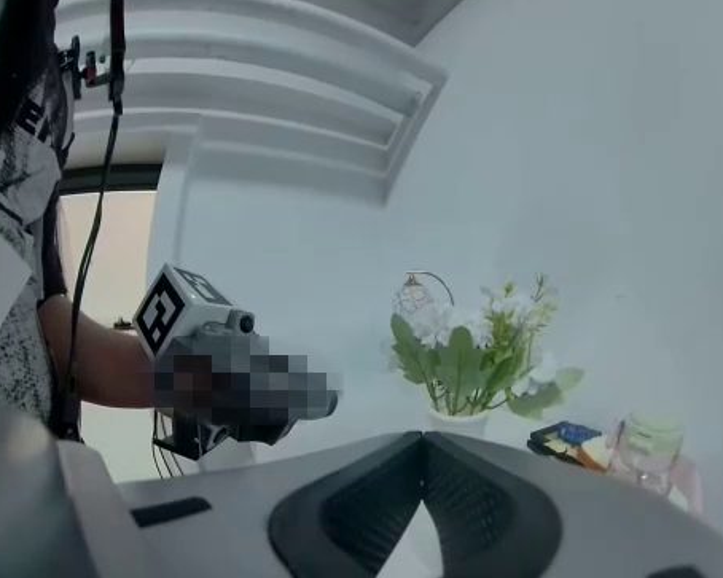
The z-distance from the camera to pixel (317, 253) is 113.1 cm.
From the lens, pixel (363, 164) is about 125.0 cm away.
A string stretched from pixel (317, 253) to pixel (357, 328) would measure 39.8 cm.
Looking through the camera, pixel (357, 328) is about 116.8 cm away.
Pixel (572, 123) is at a depth of 37.8 cm.
The depth offset of pixel (246, 303) relative to pixel (443, 241) is 18.8 cm.
Relative to the camera, pixel (317, 303) sits at a depth of 111.2 cm.
As the crow flies, pixel (572, 123) to pixel (246, 303) is 123.3 cm.
